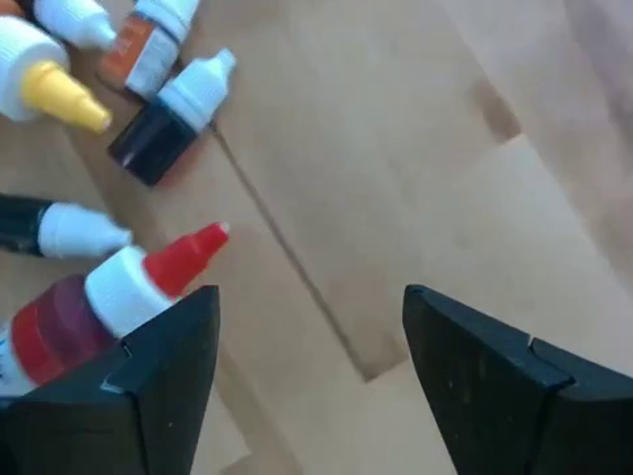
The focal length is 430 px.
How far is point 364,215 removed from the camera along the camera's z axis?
0.474ft

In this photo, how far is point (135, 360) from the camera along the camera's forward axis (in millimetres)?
65

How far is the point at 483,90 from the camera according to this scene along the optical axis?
0.481ft

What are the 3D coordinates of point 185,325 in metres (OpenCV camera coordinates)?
(-0.025, 0.017, 0.080)

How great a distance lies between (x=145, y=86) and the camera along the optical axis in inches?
5.06

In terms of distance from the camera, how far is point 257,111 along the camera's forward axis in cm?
14.4

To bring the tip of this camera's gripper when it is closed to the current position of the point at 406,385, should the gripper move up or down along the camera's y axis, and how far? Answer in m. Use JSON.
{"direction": "down", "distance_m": 0.030}

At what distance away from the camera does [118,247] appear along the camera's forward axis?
131mm

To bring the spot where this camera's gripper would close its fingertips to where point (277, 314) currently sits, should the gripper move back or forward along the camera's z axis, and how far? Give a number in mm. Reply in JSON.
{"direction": "forward", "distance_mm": 34}

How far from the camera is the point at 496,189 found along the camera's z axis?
14.6cm

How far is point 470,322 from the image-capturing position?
85mm

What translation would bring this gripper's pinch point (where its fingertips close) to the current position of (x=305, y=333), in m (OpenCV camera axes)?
(-0.005, 0.013, 0.034)

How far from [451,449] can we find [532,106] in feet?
0.371

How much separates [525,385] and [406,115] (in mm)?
101

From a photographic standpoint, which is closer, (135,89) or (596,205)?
(135,89)

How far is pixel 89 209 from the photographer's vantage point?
5.58 inches

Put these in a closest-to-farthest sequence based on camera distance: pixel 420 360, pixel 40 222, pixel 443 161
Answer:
1. pixel 420 360
2. pixel 40 222
3. pixel 443 161

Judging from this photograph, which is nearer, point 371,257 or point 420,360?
point 420,360

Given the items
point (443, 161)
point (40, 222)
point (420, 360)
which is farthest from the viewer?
point (443, 161)

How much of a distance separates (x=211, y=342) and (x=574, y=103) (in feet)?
0.454

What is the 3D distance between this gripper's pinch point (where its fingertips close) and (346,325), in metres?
0.036

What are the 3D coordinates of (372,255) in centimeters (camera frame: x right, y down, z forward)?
(1.8, 0.6, 14.4)

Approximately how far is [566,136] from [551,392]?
0.113 m

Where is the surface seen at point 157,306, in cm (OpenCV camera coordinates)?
(-4.4, 1.9, 11.6)

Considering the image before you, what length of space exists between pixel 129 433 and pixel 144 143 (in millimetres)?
94

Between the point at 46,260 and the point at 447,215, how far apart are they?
0.450ft
